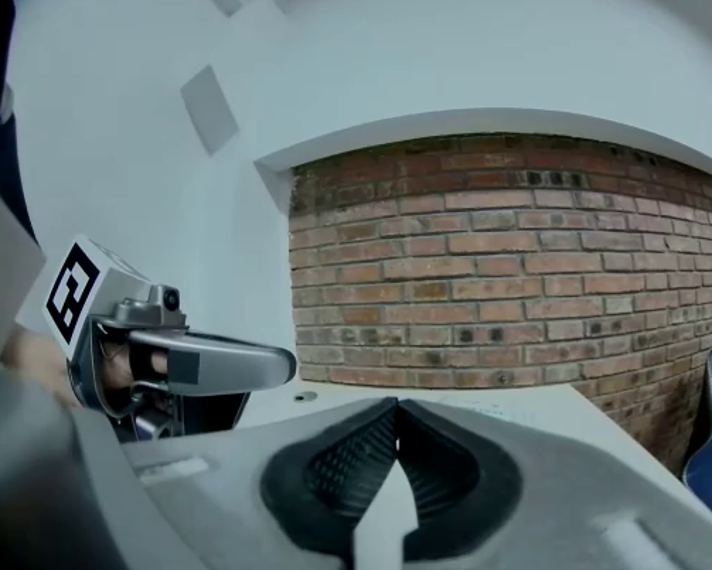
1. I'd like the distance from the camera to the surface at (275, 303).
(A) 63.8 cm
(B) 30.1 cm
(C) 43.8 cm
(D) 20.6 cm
A
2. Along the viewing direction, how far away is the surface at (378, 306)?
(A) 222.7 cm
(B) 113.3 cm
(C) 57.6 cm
C
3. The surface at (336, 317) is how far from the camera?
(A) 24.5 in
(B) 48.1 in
A
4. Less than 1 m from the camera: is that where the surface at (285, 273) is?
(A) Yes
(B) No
A
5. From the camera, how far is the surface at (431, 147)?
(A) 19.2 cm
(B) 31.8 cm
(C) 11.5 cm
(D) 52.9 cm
D
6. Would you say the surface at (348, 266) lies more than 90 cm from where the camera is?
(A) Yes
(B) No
B
